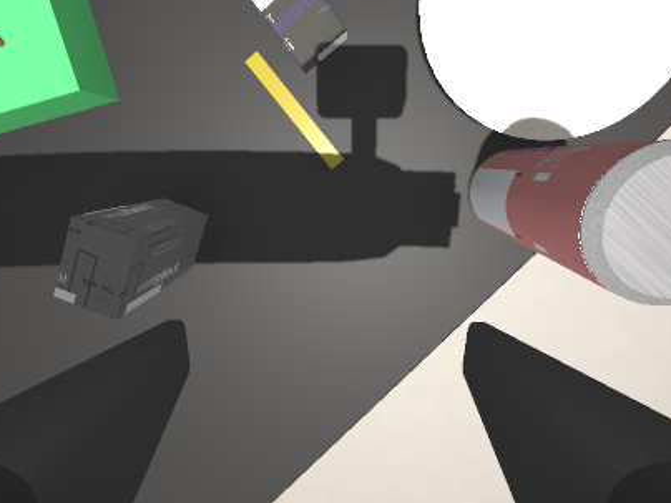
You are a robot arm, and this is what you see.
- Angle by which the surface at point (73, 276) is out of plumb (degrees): 90
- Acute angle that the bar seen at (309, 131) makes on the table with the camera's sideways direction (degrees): 51
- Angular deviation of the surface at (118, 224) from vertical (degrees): 1
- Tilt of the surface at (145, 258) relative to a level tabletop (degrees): 90
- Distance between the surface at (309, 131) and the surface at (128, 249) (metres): 0.128
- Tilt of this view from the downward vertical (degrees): 15
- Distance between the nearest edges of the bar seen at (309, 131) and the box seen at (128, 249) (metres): 0.088
